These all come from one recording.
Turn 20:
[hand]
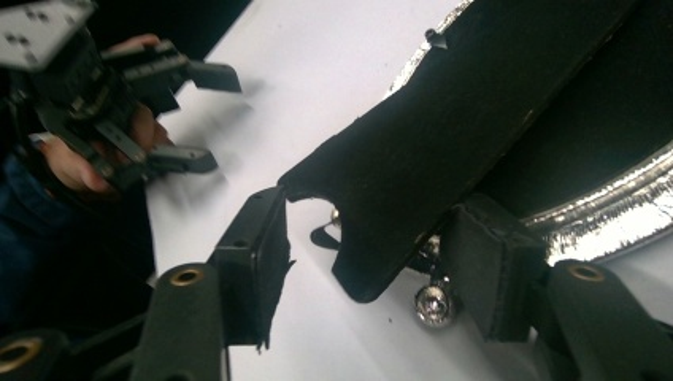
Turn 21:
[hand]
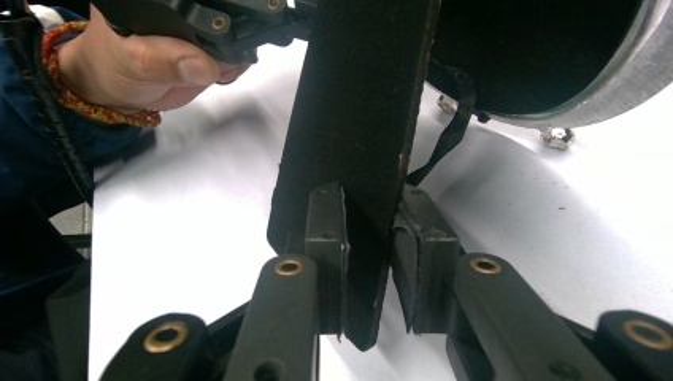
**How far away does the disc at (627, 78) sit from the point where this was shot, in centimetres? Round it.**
Around 9 centimeters.

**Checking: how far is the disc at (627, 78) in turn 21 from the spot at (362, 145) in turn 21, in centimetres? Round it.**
Around 7 centimeters.

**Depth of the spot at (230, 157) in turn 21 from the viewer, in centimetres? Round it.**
Around 23 centimeters.

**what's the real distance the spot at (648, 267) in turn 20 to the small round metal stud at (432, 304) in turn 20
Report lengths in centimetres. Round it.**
Around 5 centimeters.

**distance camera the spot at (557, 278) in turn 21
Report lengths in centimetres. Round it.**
Around 12 centimeters.

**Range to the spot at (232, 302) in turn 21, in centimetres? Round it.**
Around 16 centimeters.

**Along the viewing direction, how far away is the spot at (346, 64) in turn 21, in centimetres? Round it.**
Around 10 centimeters.

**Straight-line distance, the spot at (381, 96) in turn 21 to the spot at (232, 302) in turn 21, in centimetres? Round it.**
Around 12 centimeters.

